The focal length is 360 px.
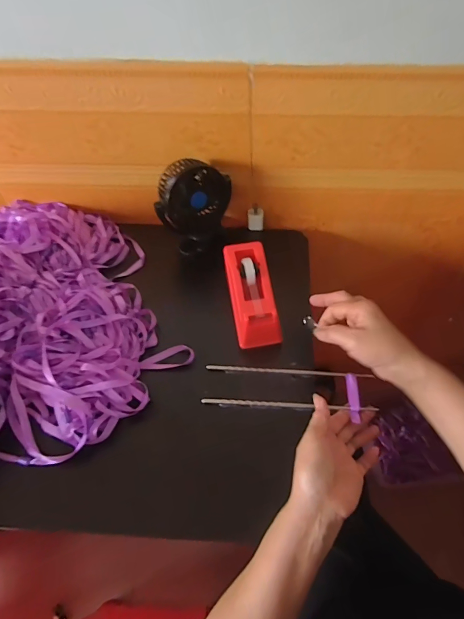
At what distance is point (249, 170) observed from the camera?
0.612m

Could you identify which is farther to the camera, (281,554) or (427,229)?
(427,229)

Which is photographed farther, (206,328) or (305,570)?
(206,328)

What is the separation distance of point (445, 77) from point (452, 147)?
0.347 ft

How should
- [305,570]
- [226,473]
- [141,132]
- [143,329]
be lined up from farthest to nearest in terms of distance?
[141,132], [143,329], [226,473], [305,570]

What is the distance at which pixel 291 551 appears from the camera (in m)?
0.333

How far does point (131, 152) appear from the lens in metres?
0.606

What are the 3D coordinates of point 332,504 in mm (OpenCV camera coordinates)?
(99, 192, 343)

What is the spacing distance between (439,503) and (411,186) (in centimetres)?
89.0

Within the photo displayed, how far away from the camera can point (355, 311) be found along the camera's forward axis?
0.410 metres

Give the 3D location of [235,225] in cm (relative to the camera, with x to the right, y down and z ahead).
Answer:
(0.8, -15.4, 67.3)

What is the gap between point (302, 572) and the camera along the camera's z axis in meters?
0.331

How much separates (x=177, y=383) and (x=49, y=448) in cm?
16.7

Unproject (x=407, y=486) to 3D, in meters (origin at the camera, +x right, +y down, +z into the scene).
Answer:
(0.521, 0.525, 1.016)

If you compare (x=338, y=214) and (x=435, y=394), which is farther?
(x=338, y=214)

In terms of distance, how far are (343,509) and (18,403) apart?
1.297 ft

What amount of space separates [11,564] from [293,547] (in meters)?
1.271

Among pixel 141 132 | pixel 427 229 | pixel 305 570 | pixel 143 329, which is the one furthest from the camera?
pixel 427 229

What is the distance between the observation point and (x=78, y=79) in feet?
1.772

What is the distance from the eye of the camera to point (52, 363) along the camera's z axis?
18.05 inches

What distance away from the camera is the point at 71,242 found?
63.4 cm

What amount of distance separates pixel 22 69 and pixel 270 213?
413 mm

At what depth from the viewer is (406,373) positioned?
1.221ft
